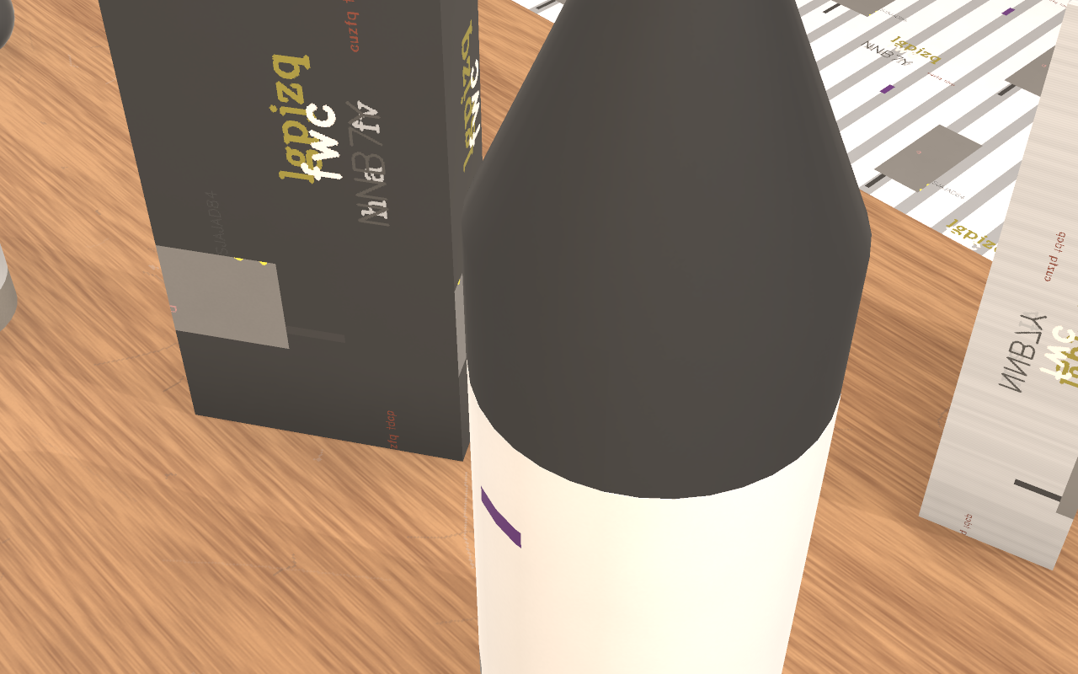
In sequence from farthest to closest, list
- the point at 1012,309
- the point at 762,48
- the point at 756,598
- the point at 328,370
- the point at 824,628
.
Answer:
the point at 328,370 → the point at 824,628 → the point at 1012,309 → the point at 756,598 → the point at 762,48

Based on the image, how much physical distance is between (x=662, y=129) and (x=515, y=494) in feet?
0.29

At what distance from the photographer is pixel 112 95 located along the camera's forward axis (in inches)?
24.59

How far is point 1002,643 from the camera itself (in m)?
0.42

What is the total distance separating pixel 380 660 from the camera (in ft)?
1.35

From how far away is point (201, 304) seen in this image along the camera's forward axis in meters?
0.44

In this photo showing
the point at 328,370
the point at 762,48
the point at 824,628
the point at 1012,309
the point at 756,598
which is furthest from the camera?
the point at 328,370

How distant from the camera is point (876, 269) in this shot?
1.772 feet

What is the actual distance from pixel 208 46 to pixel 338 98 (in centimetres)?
3.7

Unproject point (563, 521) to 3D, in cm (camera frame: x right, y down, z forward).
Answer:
(0.5, 3.5, 27.3)

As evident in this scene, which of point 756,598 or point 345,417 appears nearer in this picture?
point 756,598

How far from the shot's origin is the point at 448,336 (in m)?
0.43

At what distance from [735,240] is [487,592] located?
4.79 inches

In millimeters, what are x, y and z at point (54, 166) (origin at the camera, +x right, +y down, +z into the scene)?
(-201, -71, 586)

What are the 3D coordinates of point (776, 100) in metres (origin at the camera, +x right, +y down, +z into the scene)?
(0.038, -0.038, 0.226)

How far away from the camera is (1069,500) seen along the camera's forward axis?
1.360 feet

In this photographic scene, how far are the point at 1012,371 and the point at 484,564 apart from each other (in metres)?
0.17

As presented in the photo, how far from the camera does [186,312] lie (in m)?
0.45

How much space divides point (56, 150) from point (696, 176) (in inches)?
17.19

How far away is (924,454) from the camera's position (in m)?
0.47

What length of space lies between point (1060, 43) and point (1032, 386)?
10.6 centimetres

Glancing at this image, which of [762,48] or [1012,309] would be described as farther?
[1012,309]
